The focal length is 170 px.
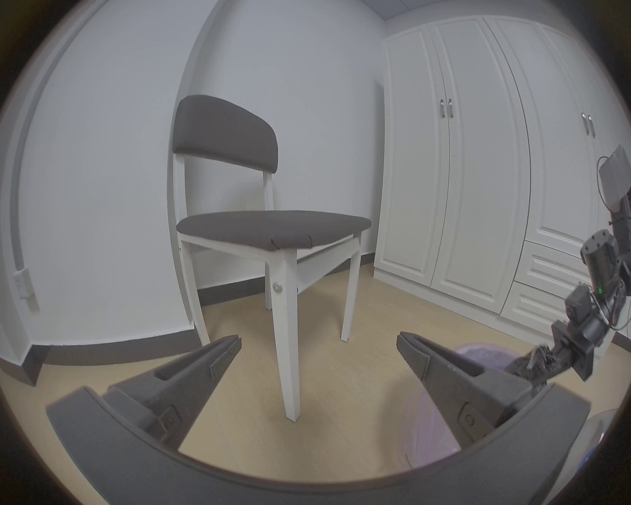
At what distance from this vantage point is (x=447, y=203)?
0.69 meters

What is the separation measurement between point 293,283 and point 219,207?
0.64m

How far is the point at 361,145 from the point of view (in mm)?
1055

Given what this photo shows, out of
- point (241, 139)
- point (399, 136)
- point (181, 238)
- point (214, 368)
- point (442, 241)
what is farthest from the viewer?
point (399, 136)

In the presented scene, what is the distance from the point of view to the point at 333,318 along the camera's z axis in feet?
2.34

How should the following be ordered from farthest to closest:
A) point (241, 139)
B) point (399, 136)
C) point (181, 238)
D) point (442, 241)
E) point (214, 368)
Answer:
point (399, 136) > point (442, 241) > point (241, 139) > point (181, 238) > point (214, 368)

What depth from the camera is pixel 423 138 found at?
703 millimetres

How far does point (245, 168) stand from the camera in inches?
26.89

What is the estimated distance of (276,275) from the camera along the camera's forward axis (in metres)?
0.20

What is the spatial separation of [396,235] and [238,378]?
3.308 ft

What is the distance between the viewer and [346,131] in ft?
3.13

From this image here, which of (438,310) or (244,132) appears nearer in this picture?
(244,132)

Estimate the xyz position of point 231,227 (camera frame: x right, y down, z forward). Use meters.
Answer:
(-0.115, -0.035, 0.221)

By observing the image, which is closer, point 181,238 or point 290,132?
point 181,238

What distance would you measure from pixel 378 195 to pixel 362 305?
2.931ft

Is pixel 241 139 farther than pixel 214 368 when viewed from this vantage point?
Yes

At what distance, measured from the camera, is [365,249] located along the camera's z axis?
1337 millimetres

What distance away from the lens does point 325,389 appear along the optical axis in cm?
39.0

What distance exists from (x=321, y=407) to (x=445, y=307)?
2.641ft

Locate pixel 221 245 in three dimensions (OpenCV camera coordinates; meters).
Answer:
(-0.145, -0.012, 0.246)

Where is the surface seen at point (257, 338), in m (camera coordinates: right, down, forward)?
(-0.210, 0.311, 0.568)

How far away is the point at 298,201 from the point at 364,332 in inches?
27.87

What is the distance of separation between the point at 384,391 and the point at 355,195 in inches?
42.98
